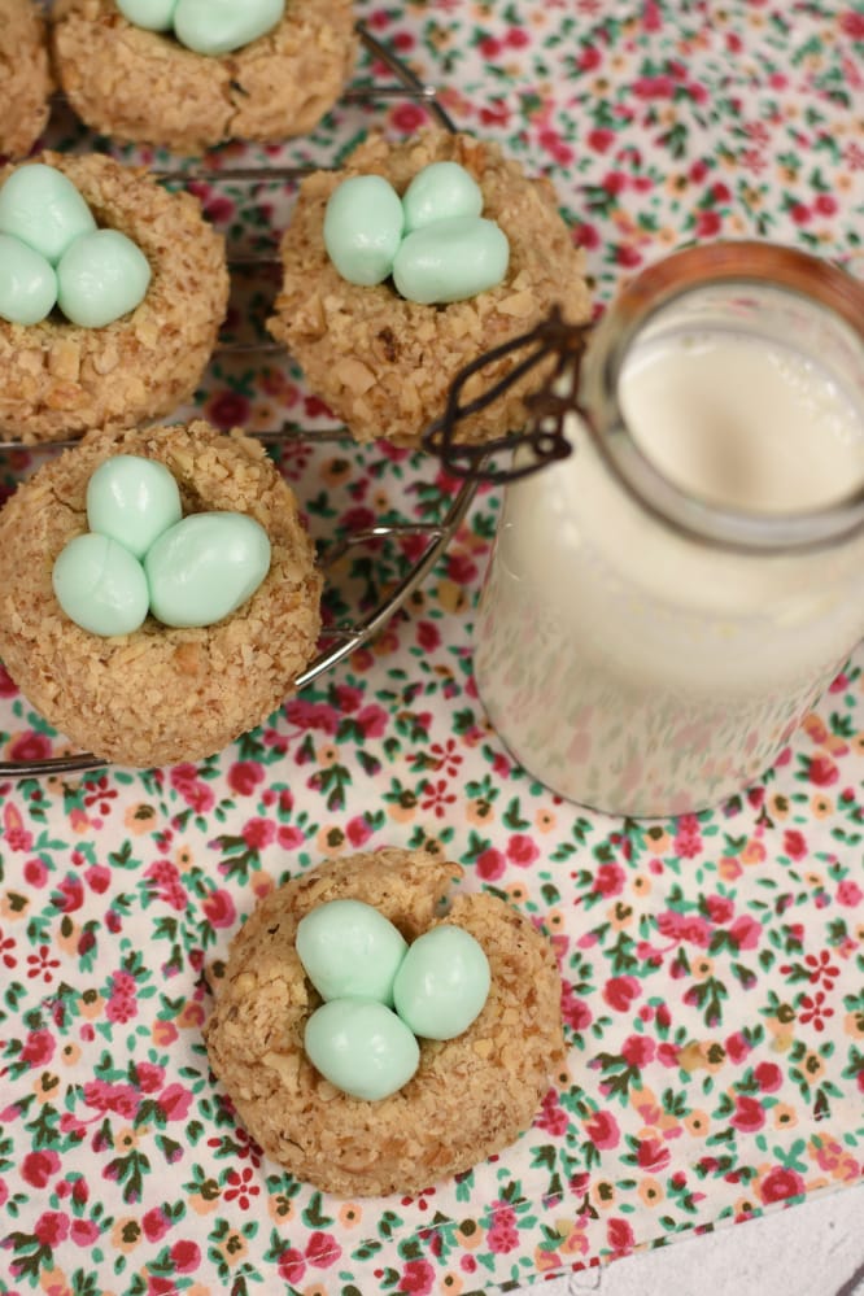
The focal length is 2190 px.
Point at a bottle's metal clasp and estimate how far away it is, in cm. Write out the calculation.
Location: (536, 405)
Endpoints: (454, 476), (587, 324)
Size in the image = √((587 - 454)² + (476 - 324)²) = 202 px
True size ≈ 2.9 cm
Distance = focal length · true size / size in the image = 2190 · 2.9 / 202 = 31.4 cm
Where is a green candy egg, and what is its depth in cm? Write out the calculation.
Location: (205, 567)
Endpoints: (151, 606), (262, 527)
Size in the image = √((262 - 151)² + (606 - 527)²) = 136 px
True size ≈ 2.2 cm
Distance = focal length · true size / size in the image = 2190 · 2.2 / 136 = 35.4 cm
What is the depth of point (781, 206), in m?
0.475
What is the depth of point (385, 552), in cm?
43.4
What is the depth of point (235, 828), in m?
0.413
